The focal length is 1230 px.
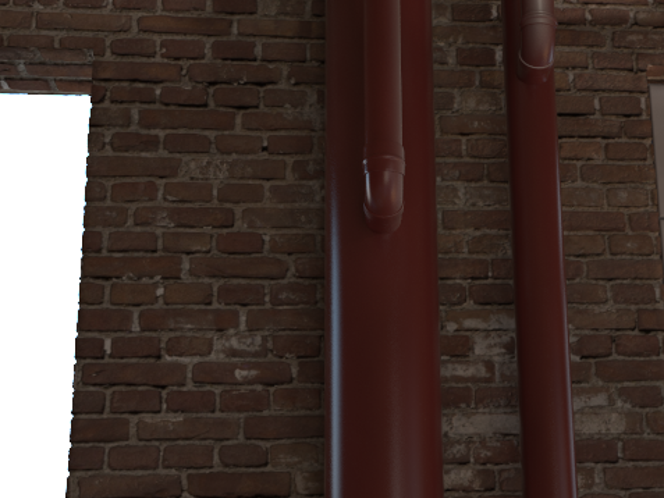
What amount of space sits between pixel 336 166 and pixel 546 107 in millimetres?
522

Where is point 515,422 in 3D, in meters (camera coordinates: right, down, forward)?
(0.43, 0.41, 2.88)

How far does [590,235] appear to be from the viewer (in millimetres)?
3065

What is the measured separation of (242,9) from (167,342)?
92cm

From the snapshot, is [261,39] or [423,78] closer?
[423,78]

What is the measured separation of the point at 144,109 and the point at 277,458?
96 centimetres

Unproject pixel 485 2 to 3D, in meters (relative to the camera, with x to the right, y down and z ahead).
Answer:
(0.41, -0.65, 3.34)

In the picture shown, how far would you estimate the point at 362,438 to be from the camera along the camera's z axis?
2561 millimetres

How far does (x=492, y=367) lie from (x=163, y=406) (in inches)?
30.4

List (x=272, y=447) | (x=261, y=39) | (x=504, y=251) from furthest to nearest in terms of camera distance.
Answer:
(x=261, y=39) > (x=504, y=251) > (x=272, y=447)

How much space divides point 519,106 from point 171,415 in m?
1.09

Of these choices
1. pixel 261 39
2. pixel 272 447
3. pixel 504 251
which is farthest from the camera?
pixel 261 39

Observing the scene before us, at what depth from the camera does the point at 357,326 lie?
267 centimetres

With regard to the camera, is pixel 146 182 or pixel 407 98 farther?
pixel 146 182

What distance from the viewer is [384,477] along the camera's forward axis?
2516mm

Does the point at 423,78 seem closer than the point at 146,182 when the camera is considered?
Yes

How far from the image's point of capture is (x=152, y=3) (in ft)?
10.9

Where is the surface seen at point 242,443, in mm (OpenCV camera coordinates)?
(-205, 449, 2878)

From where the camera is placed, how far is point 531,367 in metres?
2.68

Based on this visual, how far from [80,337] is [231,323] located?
346mm

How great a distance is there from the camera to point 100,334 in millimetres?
2991

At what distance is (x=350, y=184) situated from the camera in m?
2.81

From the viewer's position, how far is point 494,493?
2815 millimetres
